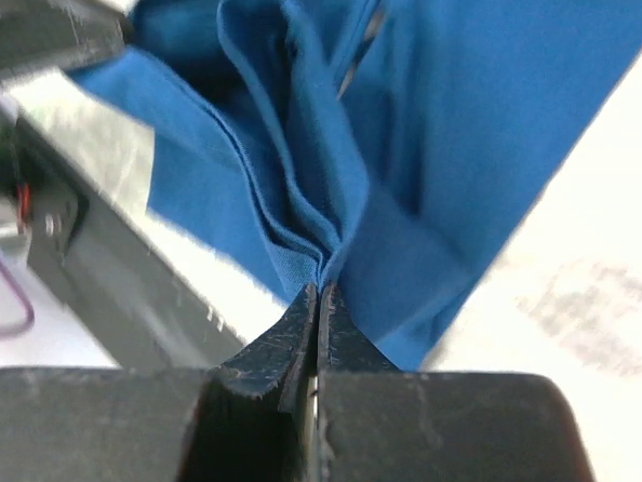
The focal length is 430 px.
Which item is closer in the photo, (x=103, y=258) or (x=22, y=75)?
(x=22, y=75)

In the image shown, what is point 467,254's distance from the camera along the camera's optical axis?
0.216 metres

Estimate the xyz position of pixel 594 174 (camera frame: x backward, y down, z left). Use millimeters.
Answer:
(-186, -30, -124)

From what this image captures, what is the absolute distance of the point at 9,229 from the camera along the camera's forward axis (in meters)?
0.428

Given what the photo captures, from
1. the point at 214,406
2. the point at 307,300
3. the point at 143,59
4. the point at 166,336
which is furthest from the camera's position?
the point at 166,336

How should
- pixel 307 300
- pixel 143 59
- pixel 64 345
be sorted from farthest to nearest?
pixel 64 345, pixel 143 59, pixel 307 300

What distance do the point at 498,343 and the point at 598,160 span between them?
10.2 cm

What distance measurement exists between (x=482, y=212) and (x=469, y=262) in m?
0.026

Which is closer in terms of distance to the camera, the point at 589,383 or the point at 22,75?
the point at 22,75

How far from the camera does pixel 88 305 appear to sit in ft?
1.266

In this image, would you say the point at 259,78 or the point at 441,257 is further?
the point at 441,257

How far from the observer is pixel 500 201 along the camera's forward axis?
0.673ft

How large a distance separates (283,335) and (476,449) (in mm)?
70

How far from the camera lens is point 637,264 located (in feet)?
0.604

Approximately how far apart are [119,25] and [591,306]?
0.797 feet

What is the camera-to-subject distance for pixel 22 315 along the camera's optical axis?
452 millimetres

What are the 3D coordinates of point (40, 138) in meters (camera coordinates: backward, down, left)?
(-0.386, -0.091, 0.251)

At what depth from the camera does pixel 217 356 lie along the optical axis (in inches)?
12.65

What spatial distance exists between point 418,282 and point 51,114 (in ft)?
1.165

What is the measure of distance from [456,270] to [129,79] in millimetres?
173

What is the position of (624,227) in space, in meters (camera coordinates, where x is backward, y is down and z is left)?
(-0.184, -0.006, -0.136)

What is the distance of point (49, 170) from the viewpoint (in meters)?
0.375

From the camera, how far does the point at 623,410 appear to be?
197 mm
